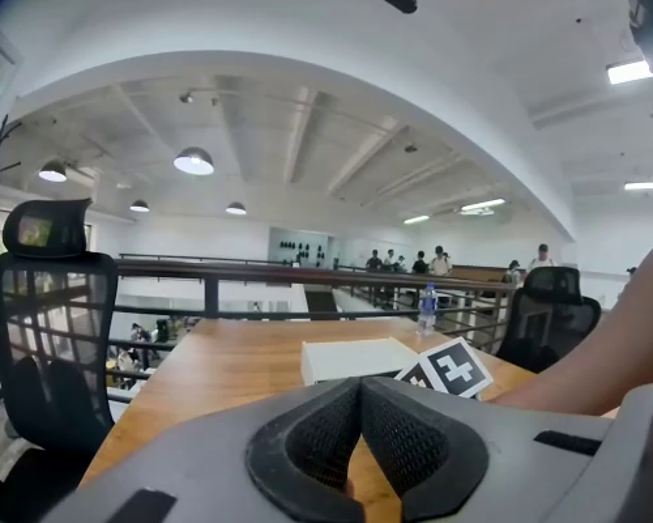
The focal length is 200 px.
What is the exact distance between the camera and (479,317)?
1.995 meters

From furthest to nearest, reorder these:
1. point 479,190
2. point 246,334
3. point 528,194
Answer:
point 479,190 > point 528,194 > point 246,334

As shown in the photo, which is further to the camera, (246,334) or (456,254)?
(456,254)

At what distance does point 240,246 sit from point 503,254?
24.776 feet

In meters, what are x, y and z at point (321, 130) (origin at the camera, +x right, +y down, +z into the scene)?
(-0.159, -2.743, 3.781)

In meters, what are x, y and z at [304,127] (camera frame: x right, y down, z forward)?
(-0.483, -2.646, 3.573)

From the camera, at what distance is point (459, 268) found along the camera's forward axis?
5.065m

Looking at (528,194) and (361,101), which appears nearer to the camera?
(361,101)

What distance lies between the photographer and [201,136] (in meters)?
3.788

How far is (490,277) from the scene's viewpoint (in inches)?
166.66

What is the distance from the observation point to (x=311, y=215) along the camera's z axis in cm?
617.7

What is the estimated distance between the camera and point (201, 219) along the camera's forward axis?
222.08 inches

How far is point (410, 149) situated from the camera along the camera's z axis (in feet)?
8.639

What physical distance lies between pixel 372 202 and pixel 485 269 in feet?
12.929

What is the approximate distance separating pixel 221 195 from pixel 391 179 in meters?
4.913

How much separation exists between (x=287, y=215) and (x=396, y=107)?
16.945 ft

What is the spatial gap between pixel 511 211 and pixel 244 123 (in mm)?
6776

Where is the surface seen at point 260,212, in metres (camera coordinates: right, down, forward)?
(-2.001, -1.487, 5.888)

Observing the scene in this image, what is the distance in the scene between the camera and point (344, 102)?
2.760 metres

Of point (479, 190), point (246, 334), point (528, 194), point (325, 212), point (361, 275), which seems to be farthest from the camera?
point (325, 212)

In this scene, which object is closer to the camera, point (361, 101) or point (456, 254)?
point (361, 101)

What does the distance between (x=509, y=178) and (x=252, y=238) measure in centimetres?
619.3

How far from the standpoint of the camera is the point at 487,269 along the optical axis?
14.210 ft
